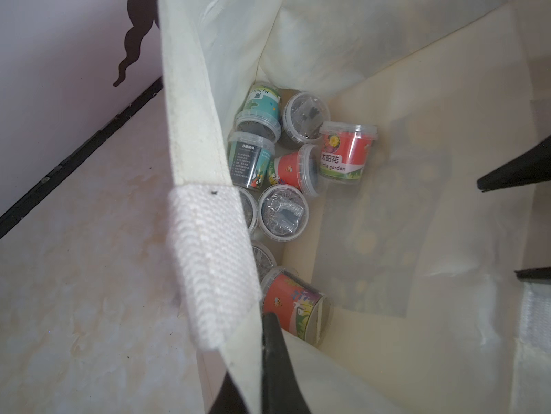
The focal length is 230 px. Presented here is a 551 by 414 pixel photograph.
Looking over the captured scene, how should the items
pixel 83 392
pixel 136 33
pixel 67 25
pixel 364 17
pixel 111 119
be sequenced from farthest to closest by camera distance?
pixel 111 119, pixel 136 33, pixel 83 392, pixel 67 25, pixel 364 17

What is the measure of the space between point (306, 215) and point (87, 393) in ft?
1.226

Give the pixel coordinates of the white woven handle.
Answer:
(213, 257)

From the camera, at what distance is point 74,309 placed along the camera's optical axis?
1.041 feet

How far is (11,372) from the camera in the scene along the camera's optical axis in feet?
0.977

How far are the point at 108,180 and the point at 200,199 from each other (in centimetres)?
38.4

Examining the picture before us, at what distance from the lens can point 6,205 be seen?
34.1 cm

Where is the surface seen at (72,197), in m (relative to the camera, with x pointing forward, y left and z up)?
(0.346, 0.330, 0.014)

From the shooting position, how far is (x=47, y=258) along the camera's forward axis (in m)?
0.327

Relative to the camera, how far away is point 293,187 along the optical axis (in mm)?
307

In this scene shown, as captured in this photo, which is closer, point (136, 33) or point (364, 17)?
point (364, 17)

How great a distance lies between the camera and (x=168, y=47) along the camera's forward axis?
0.262ft

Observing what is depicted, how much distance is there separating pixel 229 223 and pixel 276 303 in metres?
0.203

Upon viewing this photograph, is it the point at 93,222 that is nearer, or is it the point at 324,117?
the point at 324,117

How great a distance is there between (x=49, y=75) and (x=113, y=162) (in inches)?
5.24

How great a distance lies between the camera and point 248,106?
0.293 m

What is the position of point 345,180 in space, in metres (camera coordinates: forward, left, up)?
(0.299, -0.086, 0.032)

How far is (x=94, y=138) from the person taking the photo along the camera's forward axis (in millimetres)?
377
